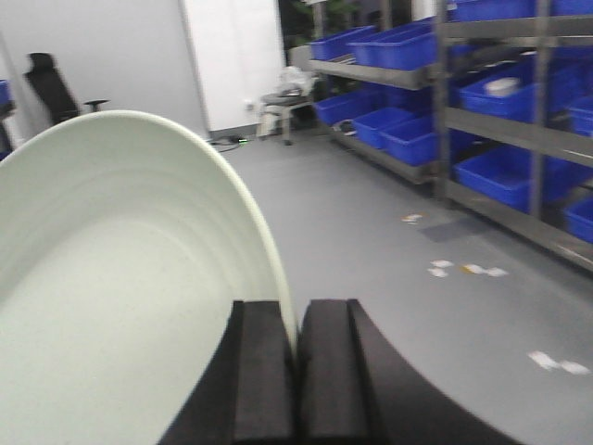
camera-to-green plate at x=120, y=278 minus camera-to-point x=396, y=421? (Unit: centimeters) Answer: 11.0 cm behind.
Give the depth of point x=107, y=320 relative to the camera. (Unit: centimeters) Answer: Approximately 18.1 cm.
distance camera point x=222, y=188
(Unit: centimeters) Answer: 14.8 cm, roughly.
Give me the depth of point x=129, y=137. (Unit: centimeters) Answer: That's 16.9 cm.
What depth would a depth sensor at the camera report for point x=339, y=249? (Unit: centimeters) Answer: About 232.9 cm from the camera.
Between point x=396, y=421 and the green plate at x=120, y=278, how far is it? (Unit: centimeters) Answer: About 13.9 cm apart.
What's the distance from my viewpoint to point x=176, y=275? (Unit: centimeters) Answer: Roughly 17.1 cm from the viewpoint.
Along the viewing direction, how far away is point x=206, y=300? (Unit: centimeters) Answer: 16.4 cm or so.
